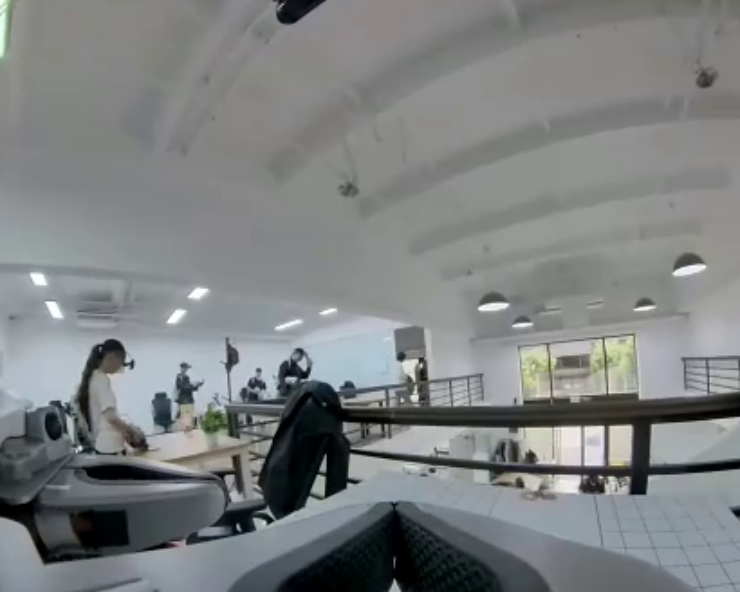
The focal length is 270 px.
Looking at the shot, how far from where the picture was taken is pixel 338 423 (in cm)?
114.6

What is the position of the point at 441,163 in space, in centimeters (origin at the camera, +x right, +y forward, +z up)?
(82.5, 323.8, 163.8)

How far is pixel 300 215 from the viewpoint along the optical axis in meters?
3.527

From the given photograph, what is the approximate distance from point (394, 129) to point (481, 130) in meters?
0.918

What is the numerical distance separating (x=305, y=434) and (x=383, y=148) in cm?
294.4

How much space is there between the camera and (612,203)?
10.280ft

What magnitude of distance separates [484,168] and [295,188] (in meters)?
2.281

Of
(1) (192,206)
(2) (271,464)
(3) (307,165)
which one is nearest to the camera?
(2) (271,464)

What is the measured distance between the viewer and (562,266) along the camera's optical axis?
15.740 ft

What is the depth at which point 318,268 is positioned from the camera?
11.666 feet

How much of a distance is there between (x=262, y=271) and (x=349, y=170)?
149.0 cm

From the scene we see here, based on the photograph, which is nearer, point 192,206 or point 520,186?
point 192,206

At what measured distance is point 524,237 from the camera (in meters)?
4.274

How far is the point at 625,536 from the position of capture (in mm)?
287

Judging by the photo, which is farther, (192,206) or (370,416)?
(192,206)

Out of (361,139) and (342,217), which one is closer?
(361,139)

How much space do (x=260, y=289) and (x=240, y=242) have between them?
54.3 cm

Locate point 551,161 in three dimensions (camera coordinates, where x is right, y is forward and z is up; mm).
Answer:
(2132, 2918, 1760)

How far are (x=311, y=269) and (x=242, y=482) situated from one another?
2.499 metres

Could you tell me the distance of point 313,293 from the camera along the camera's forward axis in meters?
3.419

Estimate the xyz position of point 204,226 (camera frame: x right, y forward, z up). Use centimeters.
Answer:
(-164.6, 262.2, 75.4)

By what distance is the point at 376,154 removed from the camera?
302.5cm

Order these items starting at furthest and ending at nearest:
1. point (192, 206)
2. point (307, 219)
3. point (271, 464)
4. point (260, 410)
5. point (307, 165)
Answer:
point (307, 219)
point (307, 165)
point (192, 206)
point (260, 410)
point (271, 464)
